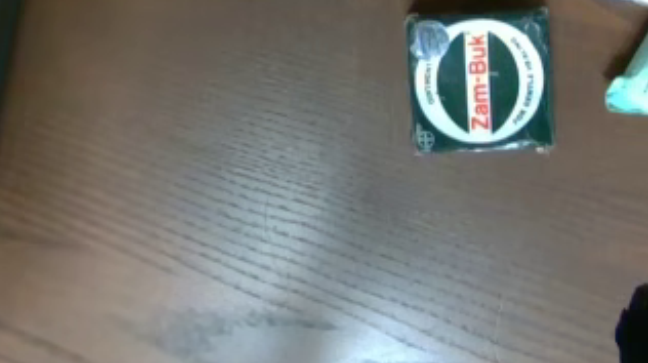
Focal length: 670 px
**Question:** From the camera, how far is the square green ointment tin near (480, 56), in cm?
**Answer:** 29.3 cm.

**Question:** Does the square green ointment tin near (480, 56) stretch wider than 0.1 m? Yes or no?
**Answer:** No.

